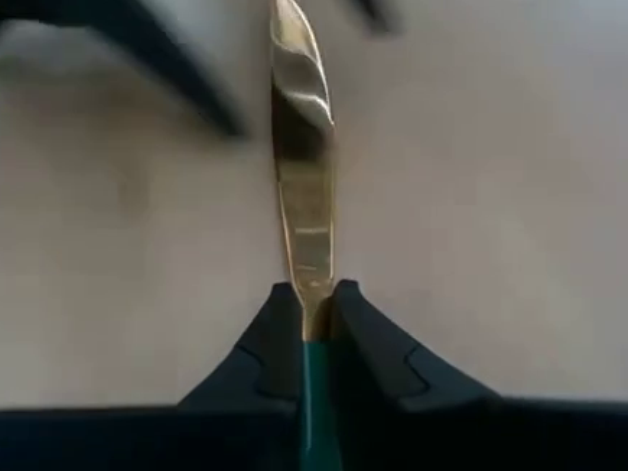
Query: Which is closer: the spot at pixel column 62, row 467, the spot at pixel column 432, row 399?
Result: The spot at pixel column 62, row 467
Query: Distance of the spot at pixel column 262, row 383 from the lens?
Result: 6.4 cm
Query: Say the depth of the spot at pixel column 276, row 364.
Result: 6.9 cm
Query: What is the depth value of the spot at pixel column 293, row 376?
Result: 6.7 cm
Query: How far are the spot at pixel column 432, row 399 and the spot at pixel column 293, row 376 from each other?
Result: 1.9 cm
